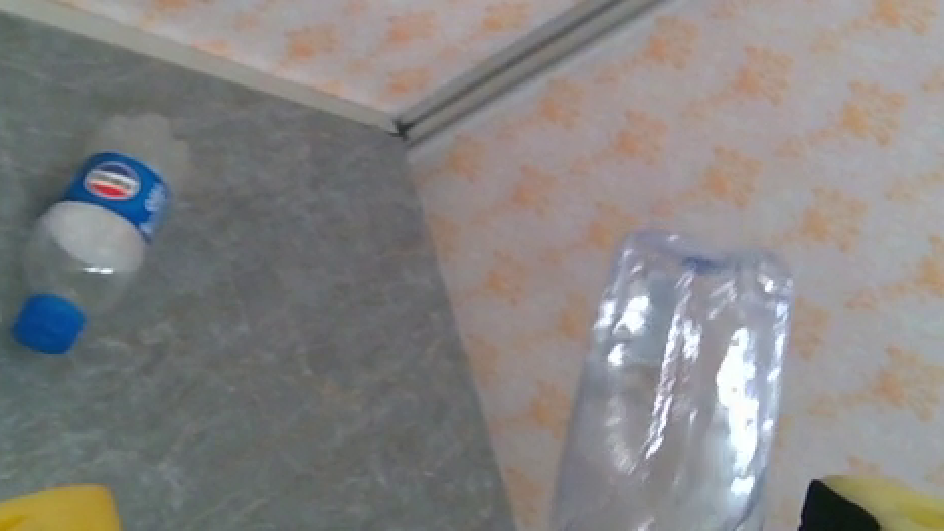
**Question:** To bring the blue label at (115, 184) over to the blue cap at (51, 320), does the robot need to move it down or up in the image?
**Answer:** down

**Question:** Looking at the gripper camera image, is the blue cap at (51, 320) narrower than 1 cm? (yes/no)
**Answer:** No

